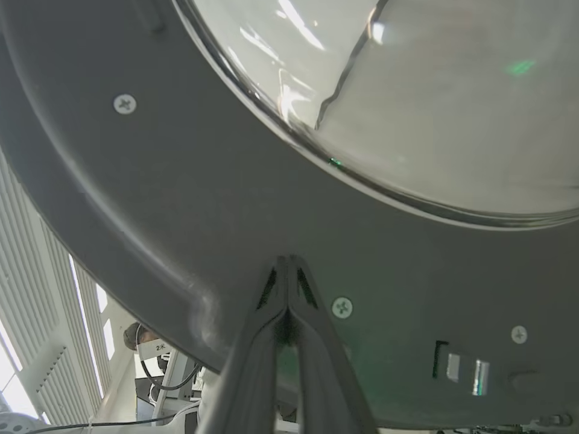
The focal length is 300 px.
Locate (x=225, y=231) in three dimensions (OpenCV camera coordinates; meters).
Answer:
(-0.024, 0.006, 0.108)

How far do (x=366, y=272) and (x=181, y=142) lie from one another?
3.37 inches

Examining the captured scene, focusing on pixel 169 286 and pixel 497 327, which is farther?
pixel 497 327

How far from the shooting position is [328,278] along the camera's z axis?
110 millimetres

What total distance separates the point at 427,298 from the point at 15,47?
17.6cm

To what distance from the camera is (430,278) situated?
11.8 centimetres

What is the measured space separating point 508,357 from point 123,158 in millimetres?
169

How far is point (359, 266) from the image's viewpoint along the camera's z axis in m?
0.114

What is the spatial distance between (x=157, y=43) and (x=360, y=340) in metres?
0.136

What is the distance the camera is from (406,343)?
110 mm

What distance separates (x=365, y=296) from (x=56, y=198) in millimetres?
117

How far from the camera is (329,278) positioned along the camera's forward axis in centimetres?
11.0

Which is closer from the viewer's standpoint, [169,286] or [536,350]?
[169,286]

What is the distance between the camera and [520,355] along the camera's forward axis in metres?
0.118

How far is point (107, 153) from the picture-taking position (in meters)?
0.105

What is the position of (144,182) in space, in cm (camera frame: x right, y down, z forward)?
(-5.2, -1.2, 10.5)

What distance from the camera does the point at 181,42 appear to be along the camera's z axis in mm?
119

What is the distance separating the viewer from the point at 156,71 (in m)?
0.111

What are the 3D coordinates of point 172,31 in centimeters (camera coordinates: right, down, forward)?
(-4.6, -7.3, 11.9)
